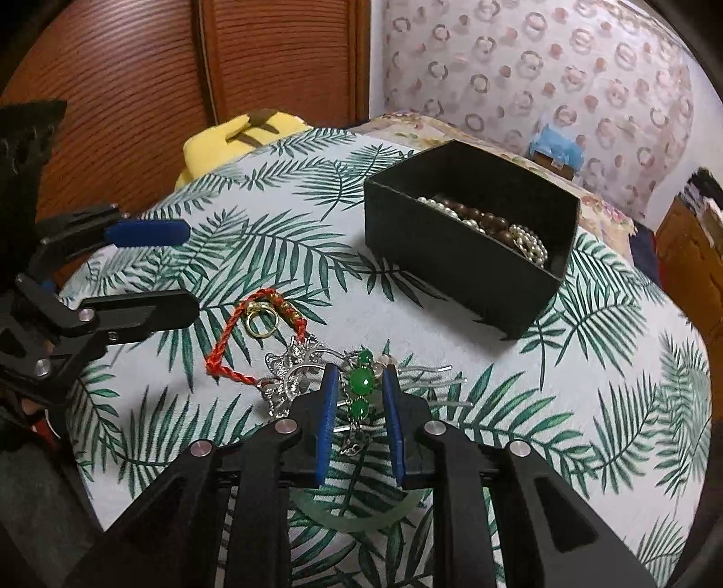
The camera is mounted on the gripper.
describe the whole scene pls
A gripper with blue-lined jaws is over a pile of jewelry on a cloth with a leaf print. Another gripper comes in from the left. Behind the table are brown wooden panels, something yellow and a patterned backdrop.
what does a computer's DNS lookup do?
It turns a domain name into an IP address the computer can connect to.
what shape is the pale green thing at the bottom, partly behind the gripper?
It looks like a round ring, with part of it hidden by the gripper.
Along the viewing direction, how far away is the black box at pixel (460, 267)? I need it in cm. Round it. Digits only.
15
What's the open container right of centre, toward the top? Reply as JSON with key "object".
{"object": "black box"}
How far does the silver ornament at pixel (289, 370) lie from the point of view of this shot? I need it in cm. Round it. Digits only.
14
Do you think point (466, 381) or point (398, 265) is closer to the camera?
point (466, 381)
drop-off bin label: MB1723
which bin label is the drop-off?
MB1723
